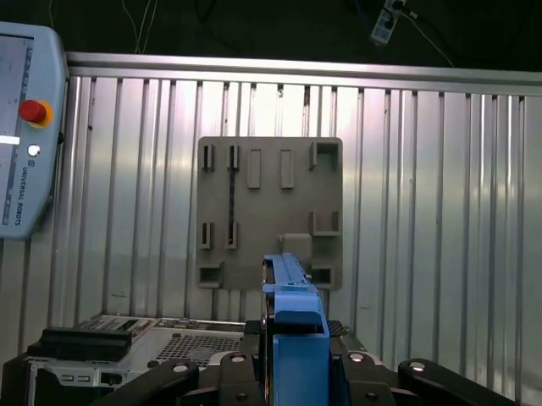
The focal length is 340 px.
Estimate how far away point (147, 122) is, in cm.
49.3
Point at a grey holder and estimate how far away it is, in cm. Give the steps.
Pixel: (269, 192)
Endpoints: (197, 213), (341, 213)
Size in the image = 341 - 197 = 144 px
Actual size ≈ 20.1 cm
Depth = focal length · actual size / size in the image = 340 · 20.1 / 144 = 47.5 cm
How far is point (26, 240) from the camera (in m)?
0.489
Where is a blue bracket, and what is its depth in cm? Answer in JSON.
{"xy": [300, 354], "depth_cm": 12.4}
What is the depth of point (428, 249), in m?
0.483
